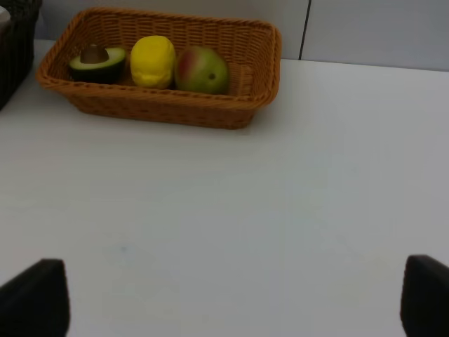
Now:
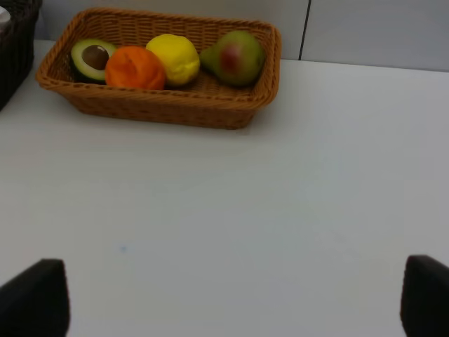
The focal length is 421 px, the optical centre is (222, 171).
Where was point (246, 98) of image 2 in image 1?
[246, 98]
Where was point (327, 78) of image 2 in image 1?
[327, 78]
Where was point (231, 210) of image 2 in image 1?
[231, 210]
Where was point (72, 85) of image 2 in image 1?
[72, 84]
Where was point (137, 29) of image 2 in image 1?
[137, 28]
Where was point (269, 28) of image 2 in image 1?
[270, 28]
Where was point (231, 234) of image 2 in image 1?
[231, 233]
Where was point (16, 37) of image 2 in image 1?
[16, 36]
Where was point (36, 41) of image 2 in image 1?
[36, 40]
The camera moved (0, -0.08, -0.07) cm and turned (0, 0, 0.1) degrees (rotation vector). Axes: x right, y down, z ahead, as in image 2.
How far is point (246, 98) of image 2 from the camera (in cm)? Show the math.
Match in image 1: (246, 98)
Lens distortion: small
Without the rotation = (246, 98) rotated by (0, 0, -0.1) degrees = (246, 98)
Shift in x = 246 − 246 = 0 px, too small to triangulate
Depth by eye ≈ 47.8 cm
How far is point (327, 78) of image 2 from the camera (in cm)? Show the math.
Match in image 1: (327, 78)
Lens distortion: small
Without the rotation = (327, 78) rotated by (0, 0, -0.1) degrees = (327, 78)
Shift in x = 327 − 327 = 0 px, too small to triangulate
Depth by eye ≈ 61.8 cm
